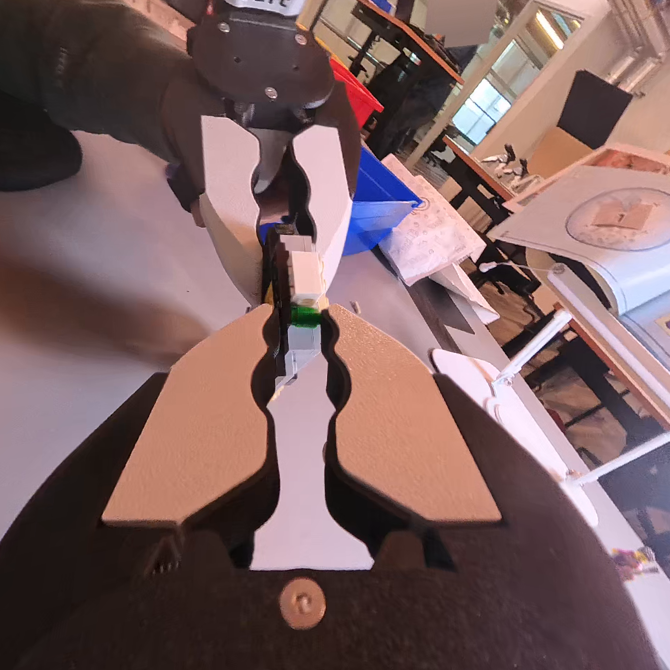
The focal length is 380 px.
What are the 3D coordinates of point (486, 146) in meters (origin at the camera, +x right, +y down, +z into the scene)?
(1.785, -2.292, 4.802)

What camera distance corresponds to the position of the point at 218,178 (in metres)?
0.170

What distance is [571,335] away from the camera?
8.649 feet

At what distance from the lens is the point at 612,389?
5.266 ft

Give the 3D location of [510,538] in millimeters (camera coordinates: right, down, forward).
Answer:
(27, 32, 64)

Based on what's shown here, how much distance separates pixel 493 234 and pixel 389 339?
0.380 m

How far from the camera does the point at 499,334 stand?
130.84 inches

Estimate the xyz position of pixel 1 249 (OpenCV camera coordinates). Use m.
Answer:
(-0.209, -0.054, 0.221)

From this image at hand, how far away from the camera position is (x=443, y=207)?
675mm

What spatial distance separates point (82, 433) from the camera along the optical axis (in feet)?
0.609

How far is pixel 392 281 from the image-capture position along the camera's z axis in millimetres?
584

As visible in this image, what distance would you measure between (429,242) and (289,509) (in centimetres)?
47.2

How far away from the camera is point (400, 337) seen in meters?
0.475

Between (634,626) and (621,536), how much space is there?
553mm

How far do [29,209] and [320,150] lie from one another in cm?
21.9

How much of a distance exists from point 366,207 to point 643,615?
479 millimetres

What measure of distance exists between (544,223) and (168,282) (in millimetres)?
370

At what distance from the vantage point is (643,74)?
167.82 inches

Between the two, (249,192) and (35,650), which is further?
(249,192)
